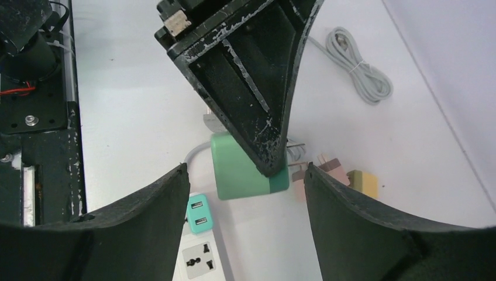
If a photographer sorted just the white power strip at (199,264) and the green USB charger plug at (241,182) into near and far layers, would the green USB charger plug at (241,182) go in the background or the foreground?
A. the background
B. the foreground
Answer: B
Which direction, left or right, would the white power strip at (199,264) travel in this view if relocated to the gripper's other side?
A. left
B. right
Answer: B
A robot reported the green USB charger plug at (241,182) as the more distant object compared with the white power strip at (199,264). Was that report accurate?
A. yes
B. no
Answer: B
